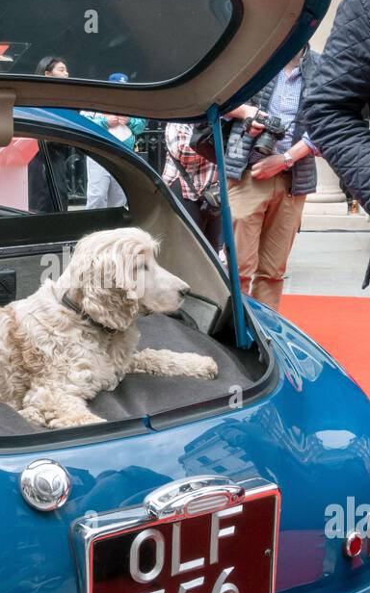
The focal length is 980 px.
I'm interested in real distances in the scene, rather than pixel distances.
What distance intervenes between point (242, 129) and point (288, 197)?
1.80ft

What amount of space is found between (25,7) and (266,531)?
1.49 metres

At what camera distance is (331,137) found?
10.0ft

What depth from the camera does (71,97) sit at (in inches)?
122

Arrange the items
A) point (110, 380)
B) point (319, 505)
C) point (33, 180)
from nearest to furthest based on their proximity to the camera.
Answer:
point (319, 505) < point (110, 380) < point (33, 180)

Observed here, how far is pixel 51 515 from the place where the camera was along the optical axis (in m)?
2.05

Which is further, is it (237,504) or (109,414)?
(109,414)

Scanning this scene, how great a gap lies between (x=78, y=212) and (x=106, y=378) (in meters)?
0.84

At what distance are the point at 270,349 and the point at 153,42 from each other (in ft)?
3.21

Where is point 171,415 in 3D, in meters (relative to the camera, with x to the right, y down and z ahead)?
(-0.03, 0.29, 2.42)

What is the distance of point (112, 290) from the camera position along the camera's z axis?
2.87 m

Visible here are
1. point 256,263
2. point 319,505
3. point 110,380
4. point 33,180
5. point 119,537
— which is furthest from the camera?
point 256,263

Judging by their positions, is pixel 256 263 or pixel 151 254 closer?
pixel 151 254

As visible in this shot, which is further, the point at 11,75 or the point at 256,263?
the point at 256,263

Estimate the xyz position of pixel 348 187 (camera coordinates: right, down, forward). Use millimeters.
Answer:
(496, -334, 3059)

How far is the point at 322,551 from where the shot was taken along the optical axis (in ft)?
8.15

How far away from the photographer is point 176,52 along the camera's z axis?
2981mm

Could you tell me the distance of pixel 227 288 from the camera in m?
3.24

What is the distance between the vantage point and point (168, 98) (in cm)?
316

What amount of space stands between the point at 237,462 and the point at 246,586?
290mm

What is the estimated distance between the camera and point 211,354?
3.20 metres

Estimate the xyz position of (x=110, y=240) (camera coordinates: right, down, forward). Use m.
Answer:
(-0.22, -0.17, 2.86)

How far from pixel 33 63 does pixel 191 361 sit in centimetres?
104
